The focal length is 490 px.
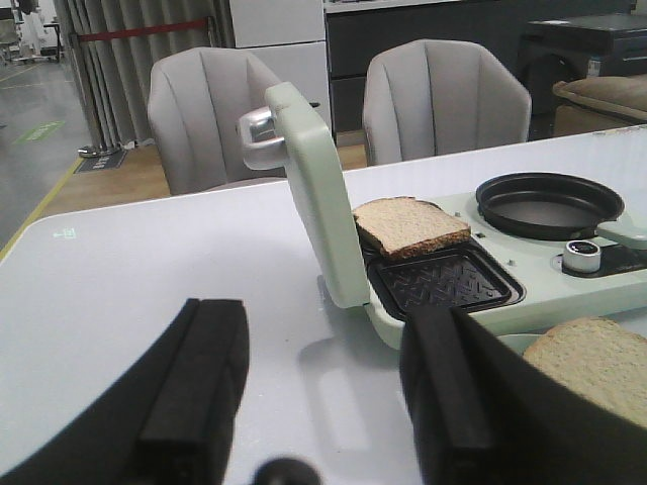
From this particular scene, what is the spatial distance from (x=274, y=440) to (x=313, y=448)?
0.035 meters

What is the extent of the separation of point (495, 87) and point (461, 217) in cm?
91.0

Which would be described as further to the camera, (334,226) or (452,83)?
(452,83)

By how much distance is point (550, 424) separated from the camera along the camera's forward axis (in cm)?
6.9

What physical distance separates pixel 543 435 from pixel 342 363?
434 mm

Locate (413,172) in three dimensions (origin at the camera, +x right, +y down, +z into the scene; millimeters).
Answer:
(169, -90, 936)

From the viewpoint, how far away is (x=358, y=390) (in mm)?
454

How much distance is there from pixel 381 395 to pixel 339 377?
1.79 inches

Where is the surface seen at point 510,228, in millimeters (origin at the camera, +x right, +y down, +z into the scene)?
(212, 10, 568)

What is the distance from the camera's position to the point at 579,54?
6.593 feet

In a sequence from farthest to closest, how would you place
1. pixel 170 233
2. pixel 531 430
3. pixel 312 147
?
pixel 170 233 → pixel 312 147 → pixel 531 430

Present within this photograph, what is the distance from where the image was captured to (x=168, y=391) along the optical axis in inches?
3.23

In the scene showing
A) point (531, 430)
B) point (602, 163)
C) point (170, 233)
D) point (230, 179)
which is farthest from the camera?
point (230, 179)

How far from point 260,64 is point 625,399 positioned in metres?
1.566

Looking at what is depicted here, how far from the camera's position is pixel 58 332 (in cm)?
57.2

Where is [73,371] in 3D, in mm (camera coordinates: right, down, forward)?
(-257, 155, 511)

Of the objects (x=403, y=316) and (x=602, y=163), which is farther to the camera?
(x=602, y=163)

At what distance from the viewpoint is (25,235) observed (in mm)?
819

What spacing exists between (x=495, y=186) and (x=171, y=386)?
2.084 feet

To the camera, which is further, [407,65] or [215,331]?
[407,65]

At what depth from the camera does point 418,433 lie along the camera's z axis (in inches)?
3.79

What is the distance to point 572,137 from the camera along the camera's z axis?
1.047 metres

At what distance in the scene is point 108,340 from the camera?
553 millimetres
